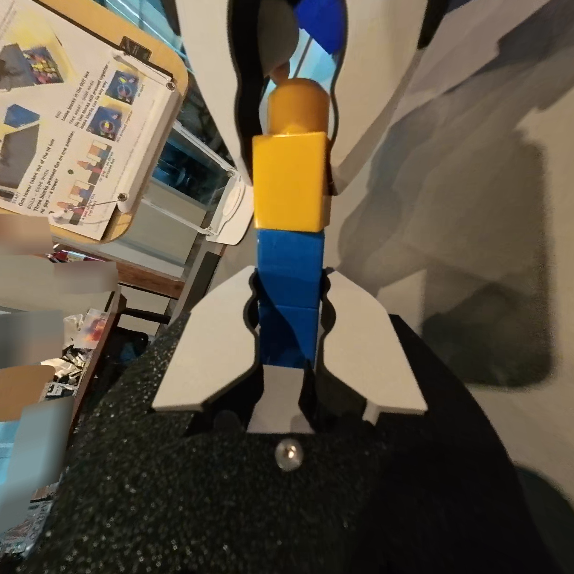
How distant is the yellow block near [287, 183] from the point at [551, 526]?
0.157 m
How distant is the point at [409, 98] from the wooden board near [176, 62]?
0.394 m
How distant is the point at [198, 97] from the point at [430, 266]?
4.098 m
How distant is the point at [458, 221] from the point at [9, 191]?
0.502 m
